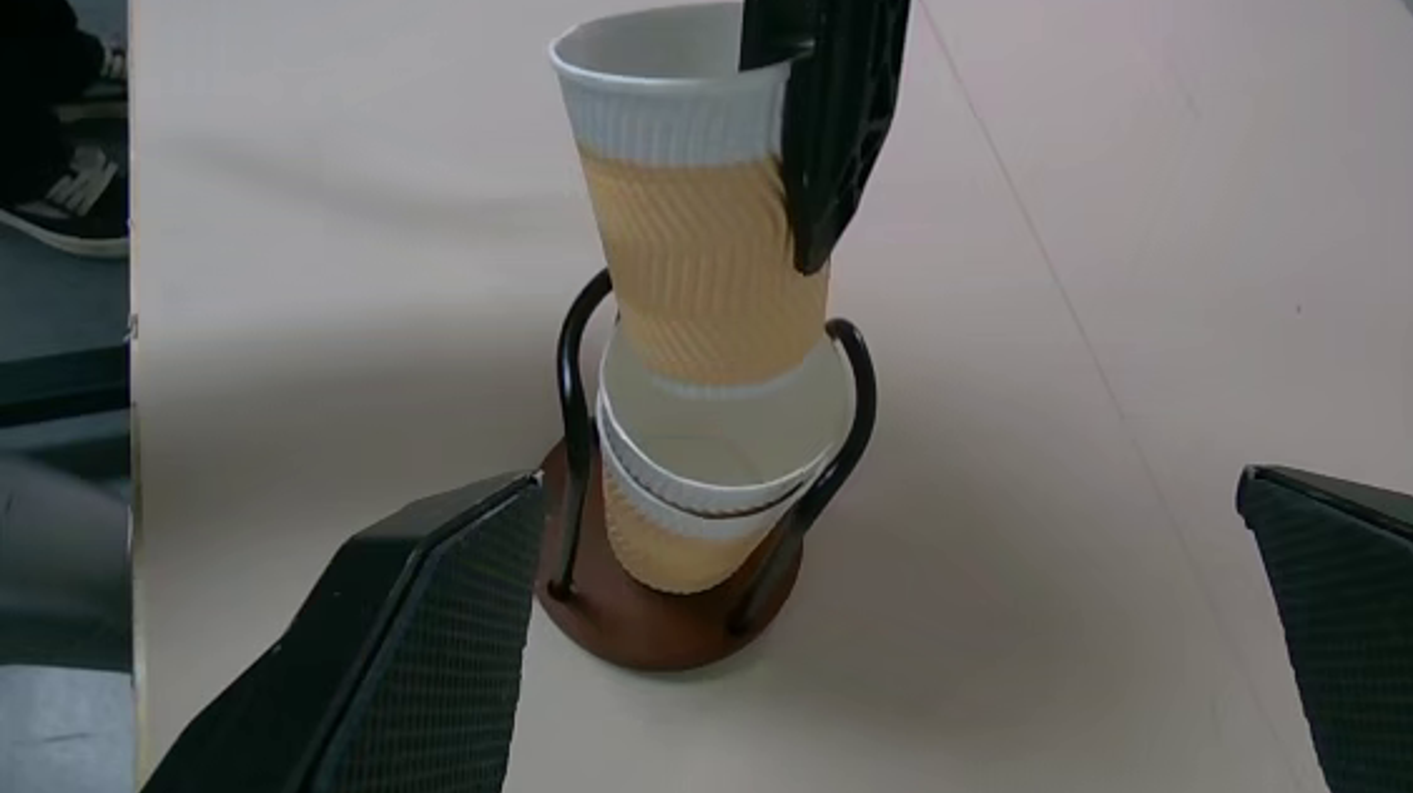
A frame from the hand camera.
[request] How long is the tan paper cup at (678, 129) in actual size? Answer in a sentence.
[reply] I'd put the tan paper cup at (678, 129) at 0.096 m.
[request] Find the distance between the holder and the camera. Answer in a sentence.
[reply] It's roughly 0.345 m from the lens.
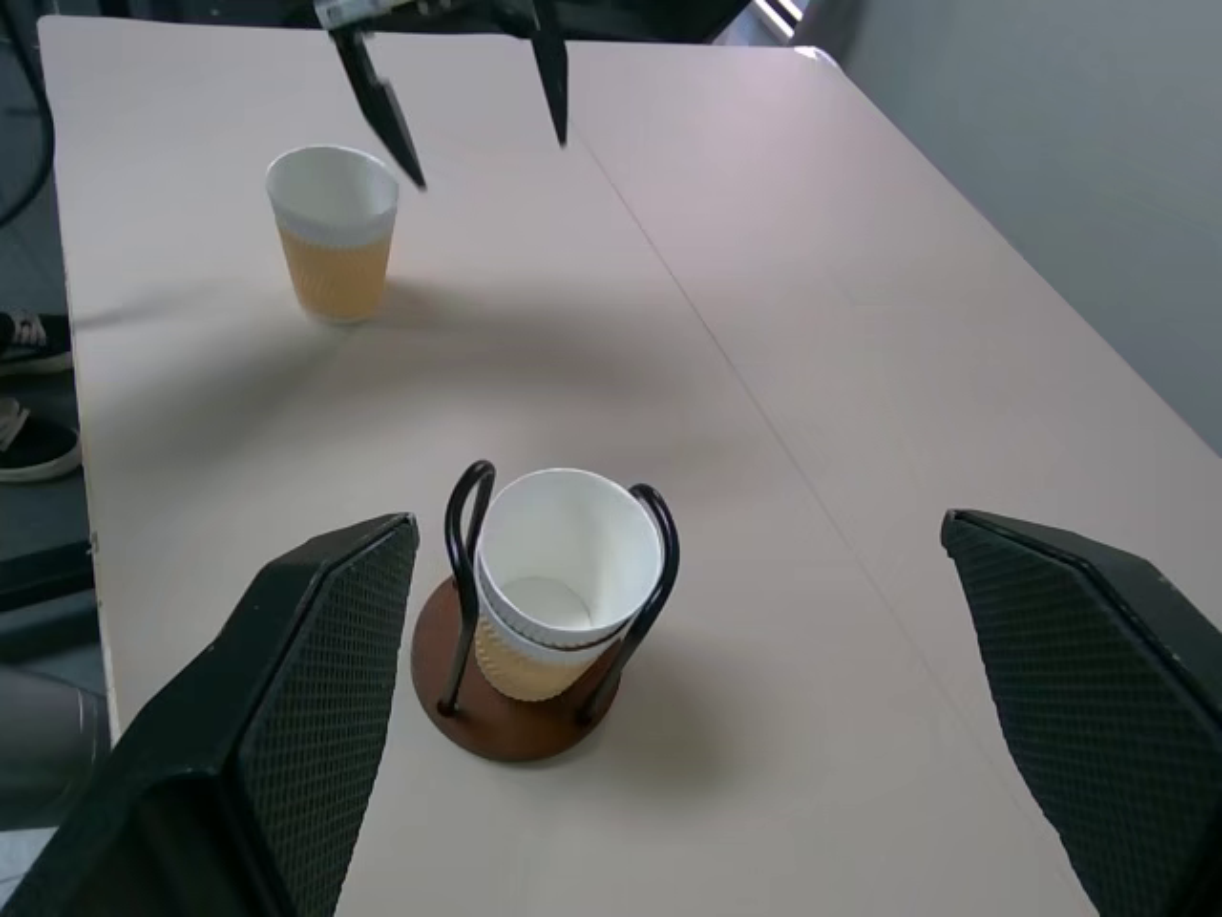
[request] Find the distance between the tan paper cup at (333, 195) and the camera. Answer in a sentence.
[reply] It's roughly 0.438 m from the lens.
